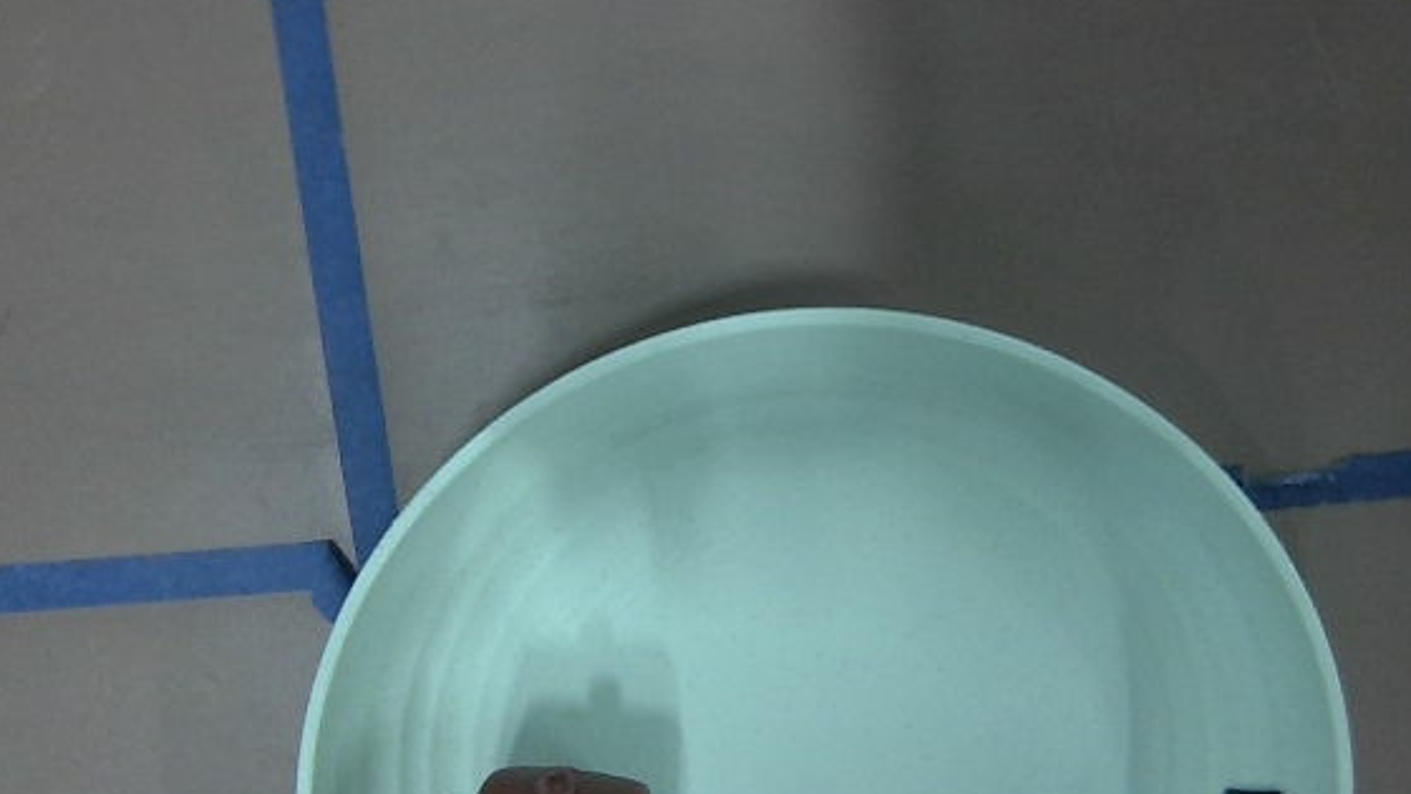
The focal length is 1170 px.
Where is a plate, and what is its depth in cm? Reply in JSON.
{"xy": [938, 638], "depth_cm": 23.7}
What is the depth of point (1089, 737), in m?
0.241
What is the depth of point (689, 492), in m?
0.230
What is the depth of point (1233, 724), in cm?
23.1
